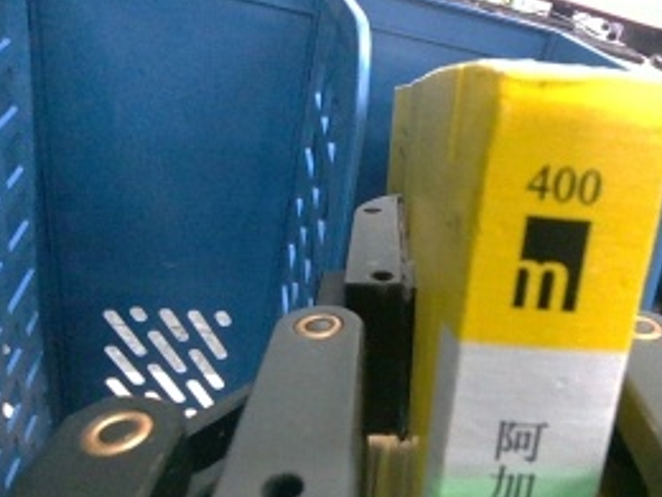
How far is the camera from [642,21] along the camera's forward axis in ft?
5.098

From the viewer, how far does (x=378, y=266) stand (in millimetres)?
92

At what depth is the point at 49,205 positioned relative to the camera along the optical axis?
0.653 ft

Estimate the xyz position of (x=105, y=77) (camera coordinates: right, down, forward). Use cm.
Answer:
(-6.8, -5.2, 18.1)

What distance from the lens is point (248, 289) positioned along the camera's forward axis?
23.0 cm

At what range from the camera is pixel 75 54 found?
0.176m

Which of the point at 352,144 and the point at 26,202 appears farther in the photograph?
the point at 26,202

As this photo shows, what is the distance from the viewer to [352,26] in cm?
12.2

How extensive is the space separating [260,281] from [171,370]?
0.061m

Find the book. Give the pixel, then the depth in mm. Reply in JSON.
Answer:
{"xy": [533, 304], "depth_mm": 53}

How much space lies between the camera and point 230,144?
0.196m

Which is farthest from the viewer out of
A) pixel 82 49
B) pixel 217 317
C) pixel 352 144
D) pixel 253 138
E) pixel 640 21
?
pixel 640 21

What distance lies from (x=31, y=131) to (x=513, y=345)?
16.9cm

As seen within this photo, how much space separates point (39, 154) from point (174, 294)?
0.070 m

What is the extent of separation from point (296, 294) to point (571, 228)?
0.130 m

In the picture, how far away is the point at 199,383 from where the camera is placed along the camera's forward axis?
0.257 m

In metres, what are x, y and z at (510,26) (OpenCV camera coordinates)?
(0.061, -0.076, 0.182)
